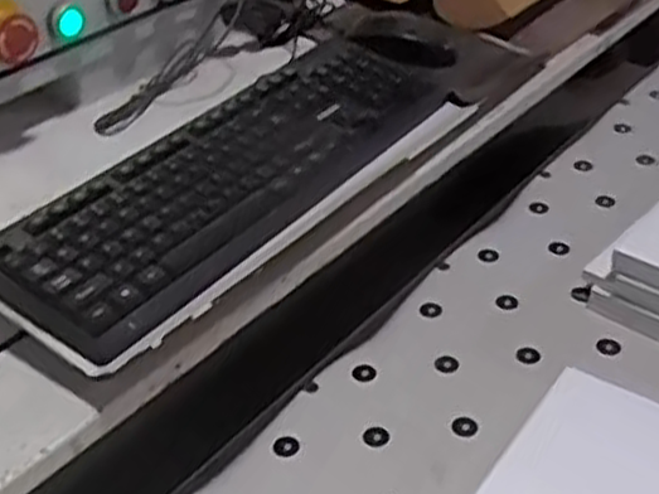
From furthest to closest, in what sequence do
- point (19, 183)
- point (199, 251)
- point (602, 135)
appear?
point (602, 135) > point (19, 183) > point (199, 251)

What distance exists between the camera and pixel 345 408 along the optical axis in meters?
0.744

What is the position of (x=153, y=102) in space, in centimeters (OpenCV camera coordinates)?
(-15.6, -12.8, 81.8)

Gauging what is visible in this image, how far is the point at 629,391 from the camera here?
0.733 m

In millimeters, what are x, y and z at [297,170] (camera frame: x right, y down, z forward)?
(-25, -60, 730)

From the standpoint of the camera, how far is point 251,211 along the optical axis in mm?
686

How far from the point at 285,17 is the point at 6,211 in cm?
35.9

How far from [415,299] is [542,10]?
43.7cm

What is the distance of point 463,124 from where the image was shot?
0.844 m

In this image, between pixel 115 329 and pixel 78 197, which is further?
pixel 78 197

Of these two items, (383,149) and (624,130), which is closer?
(383,149)

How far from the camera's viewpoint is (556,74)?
92.7 centimetres

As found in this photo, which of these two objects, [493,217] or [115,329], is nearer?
[115,329]

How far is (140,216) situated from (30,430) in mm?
170

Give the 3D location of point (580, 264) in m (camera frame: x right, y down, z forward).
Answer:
(0.239, 0.016, 0.878)

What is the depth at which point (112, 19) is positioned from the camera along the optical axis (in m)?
0.774

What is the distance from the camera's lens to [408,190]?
0.783m

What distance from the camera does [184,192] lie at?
69.3 cm

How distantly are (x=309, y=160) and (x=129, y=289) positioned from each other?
0.204 metres

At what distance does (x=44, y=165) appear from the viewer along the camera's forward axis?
73.7cm

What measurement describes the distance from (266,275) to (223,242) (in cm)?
4.3

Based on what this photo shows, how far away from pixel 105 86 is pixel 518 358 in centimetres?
42.7

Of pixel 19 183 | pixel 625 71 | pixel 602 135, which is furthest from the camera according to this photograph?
pixel 625 71
